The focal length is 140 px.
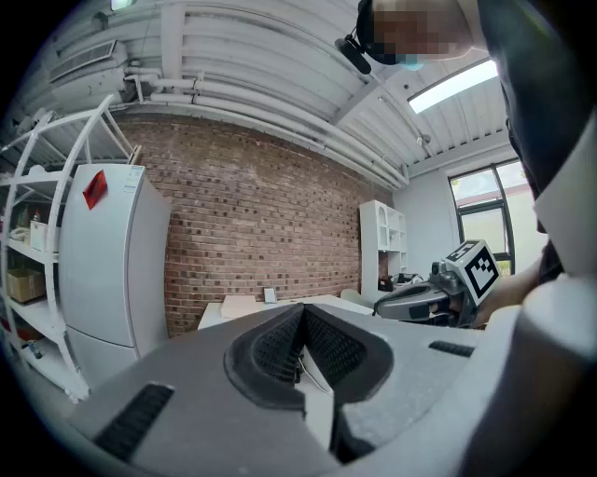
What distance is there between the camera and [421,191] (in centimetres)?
207.0

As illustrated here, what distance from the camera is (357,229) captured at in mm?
1888

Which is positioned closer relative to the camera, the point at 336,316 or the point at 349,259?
the point at 336,316

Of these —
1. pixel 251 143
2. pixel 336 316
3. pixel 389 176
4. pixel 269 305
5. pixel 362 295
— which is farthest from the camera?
pixel 389 176

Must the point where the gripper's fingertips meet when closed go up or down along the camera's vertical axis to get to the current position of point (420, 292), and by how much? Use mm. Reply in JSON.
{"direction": "down", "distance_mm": 39}

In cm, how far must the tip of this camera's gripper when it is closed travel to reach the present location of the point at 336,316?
3.1

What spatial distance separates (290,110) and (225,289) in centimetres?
173.3

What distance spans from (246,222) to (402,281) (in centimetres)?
200.2

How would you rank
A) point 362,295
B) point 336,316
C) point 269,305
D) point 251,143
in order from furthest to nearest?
1. point 362,295
2. point 251,143
3. point 269,305
4. point 336,316

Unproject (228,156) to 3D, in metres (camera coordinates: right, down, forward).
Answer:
(-0.705, -0.764, 1.149)

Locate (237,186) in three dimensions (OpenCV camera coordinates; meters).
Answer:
(-0.586, -0.447, 1.175)

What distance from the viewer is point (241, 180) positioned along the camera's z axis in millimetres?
1197

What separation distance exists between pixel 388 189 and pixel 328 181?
1664mm

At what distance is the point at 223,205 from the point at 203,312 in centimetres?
91.1

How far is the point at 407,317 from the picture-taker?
0.15m

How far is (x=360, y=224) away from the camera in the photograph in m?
1.93

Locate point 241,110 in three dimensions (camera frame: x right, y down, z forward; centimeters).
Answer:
(-57.8, -119.5, 101.0)

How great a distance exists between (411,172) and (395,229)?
4.520 ft

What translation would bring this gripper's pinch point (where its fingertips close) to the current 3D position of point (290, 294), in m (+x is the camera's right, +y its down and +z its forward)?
(-0.120, 0.522, 1.196)

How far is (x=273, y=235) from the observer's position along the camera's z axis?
51.19 inches

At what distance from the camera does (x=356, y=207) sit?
1.94 meters

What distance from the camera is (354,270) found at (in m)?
1.77

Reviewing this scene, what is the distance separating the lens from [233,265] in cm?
109.5

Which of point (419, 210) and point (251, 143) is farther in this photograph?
point (419, 210)

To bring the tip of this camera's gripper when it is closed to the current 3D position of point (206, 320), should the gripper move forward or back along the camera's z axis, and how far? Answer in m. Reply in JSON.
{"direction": "forward", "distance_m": 0.562}

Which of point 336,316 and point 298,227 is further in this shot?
point 298,227

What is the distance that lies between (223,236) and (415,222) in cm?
291.3
